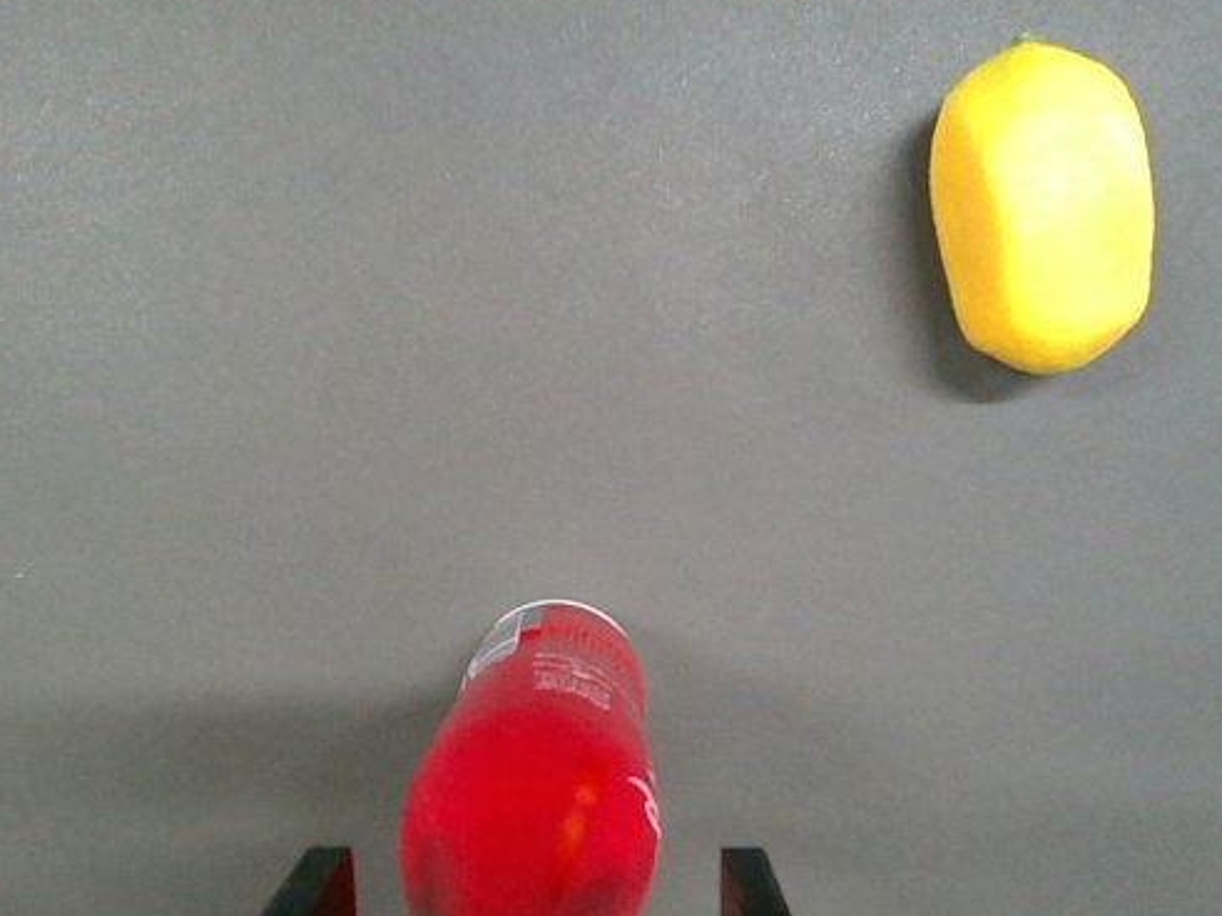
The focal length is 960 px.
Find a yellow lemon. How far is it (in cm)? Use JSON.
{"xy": [1039, 148], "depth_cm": 23.5}
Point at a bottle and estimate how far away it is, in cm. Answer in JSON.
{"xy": [531, 822], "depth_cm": 15.7}
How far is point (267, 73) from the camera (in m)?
0.271
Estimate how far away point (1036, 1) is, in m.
0.270
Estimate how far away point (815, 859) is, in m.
0.311
